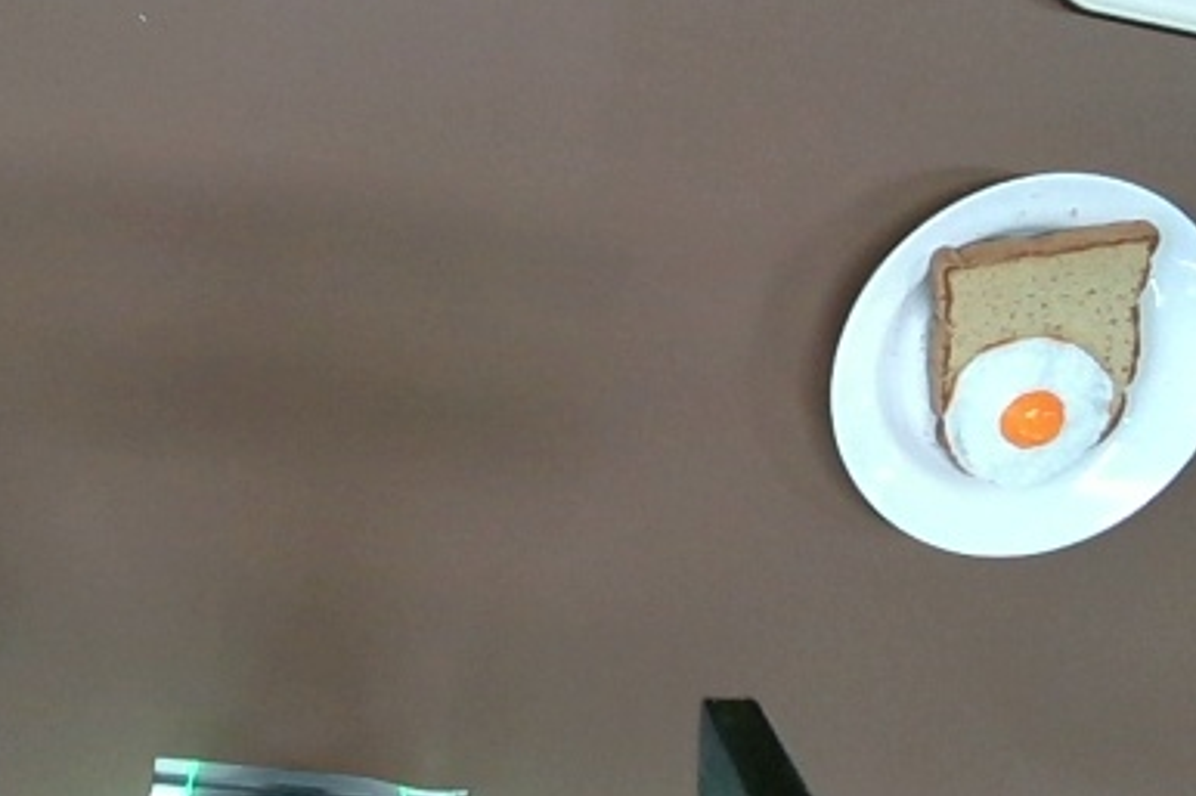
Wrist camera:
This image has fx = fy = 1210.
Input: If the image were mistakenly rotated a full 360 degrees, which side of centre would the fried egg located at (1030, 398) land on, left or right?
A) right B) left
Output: A
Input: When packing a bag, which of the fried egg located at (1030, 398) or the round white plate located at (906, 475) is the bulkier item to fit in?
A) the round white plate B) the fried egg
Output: A
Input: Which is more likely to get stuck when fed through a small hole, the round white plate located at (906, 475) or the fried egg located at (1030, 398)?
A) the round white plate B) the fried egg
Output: A
